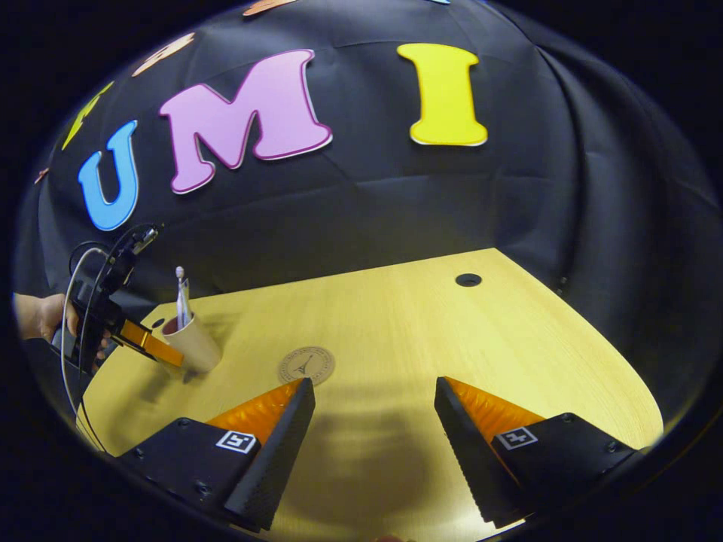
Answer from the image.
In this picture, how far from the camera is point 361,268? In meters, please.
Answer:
roughly 0.585 meters
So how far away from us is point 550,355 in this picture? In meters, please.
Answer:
roughly 0.226 meters
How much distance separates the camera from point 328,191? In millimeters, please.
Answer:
roughly 457 millimeters
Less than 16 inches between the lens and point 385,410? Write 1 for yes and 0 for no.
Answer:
1
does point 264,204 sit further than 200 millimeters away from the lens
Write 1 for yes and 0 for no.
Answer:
1
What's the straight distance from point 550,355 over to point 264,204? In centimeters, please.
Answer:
roughly 57.9 centimeters
